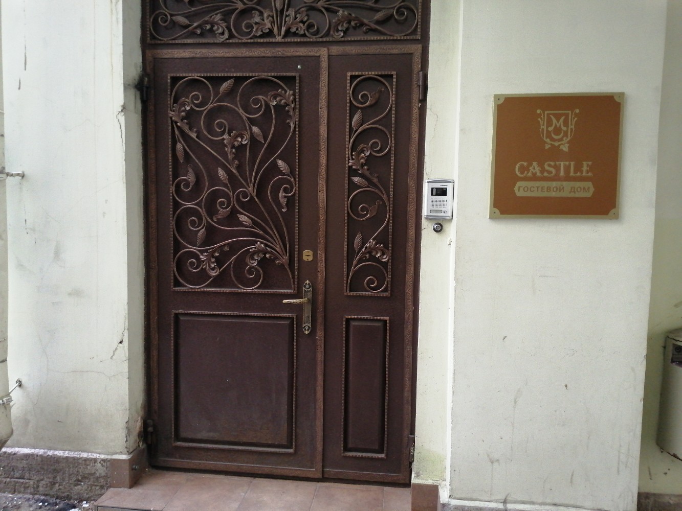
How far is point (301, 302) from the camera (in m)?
2.577
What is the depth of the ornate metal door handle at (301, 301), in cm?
260.7
